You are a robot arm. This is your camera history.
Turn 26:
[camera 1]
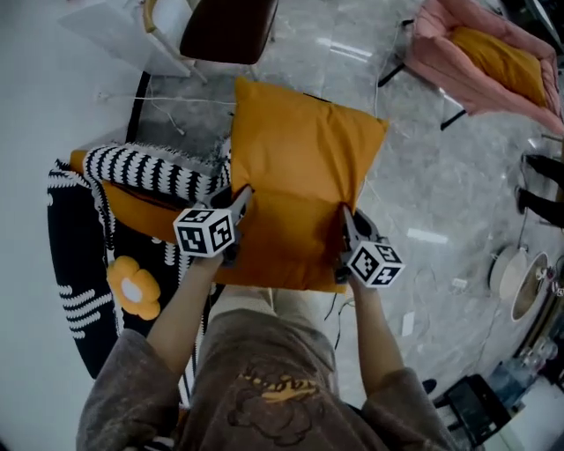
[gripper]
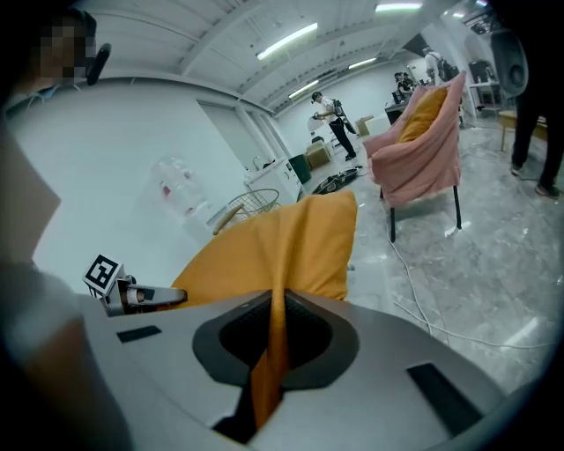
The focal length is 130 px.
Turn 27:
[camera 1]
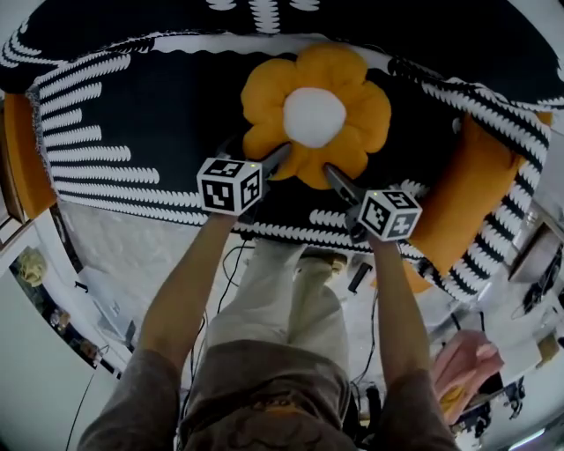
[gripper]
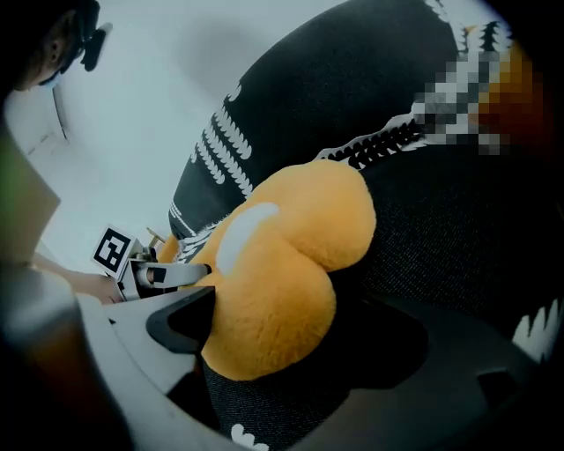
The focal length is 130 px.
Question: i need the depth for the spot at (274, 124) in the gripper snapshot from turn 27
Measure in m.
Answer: Approx. 0.23 m.

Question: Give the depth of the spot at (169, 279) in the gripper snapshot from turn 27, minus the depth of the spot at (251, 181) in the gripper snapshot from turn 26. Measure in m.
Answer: -1.70 m.

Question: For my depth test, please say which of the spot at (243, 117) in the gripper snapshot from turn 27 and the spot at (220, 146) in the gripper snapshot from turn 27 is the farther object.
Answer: The spot at (220, 146) in the gripper snapshot from turn 27.

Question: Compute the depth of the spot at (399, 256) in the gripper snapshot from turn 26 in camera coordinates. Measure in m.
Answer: Approx. 0.64 m.

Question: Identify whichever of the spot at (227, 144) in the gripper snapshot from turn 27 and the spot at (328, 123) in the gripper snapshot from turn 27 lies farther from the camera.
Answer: The spot at (227, 144) in the gripper snapshot from turn 27.

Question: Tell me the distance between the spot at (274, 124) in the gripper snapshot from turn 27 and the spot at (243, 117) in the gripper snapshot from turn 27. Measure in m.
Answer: Approx. 0.08 m.

